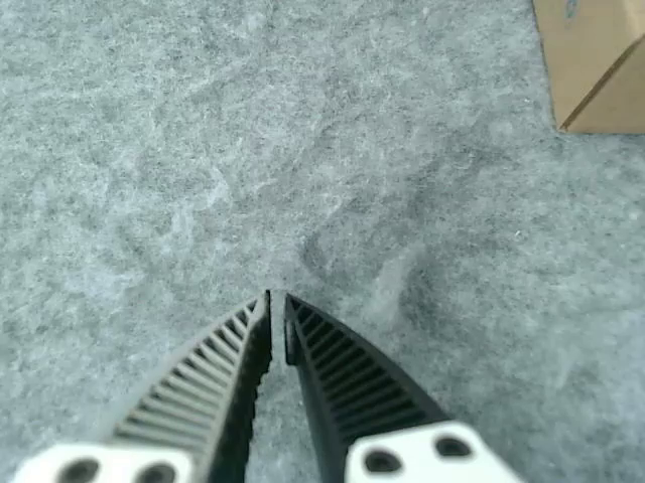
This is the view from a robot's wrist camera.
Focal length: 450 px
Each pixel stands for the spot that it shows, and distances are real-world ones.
* **Euclidean the spot at (22, 450)–the spot at (534, 140):** 20.5 cm
* **sensor-to-spot at (22, 450) distance:** 14.3 cm
* **depth at the spot at (534, 140):** 17.2 cm
* **the spot at (214, 408) camera depth:** 8.8 cm
* **the spot at (469, 170) farther than the spot at (290, 420) by:** 2.6 cm
* **depth reading for the spot at (471, 408):** 14.1 cm
* **camera-to-spot at (596, 243) distance:** 15.8 cm
